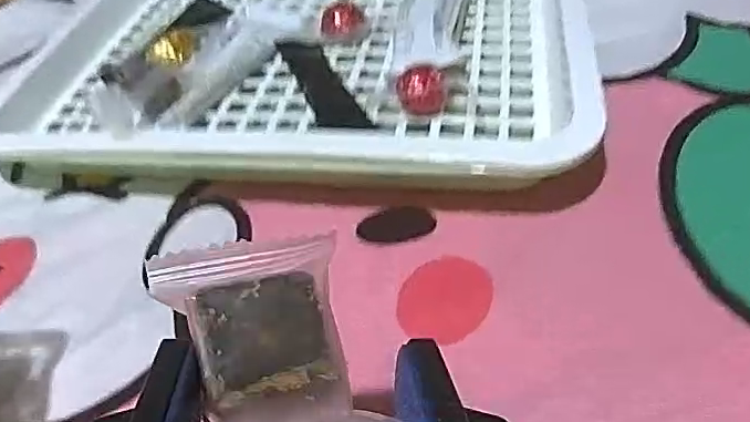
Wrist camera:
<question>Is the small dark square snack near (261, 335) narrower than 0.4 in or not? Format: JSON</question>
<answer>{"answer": false}</answer>
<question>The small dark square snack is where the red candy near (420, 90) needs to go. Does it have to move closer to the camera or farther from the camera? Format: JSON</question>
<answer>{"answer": "closer"}</answer>
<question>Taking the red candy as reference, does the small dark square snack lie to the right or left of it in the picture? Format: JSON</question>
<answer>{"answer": "left"}</answer>
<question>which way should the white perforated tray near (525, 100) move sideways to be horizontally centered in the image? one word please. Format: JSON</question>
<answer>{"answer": "left"}</answer>
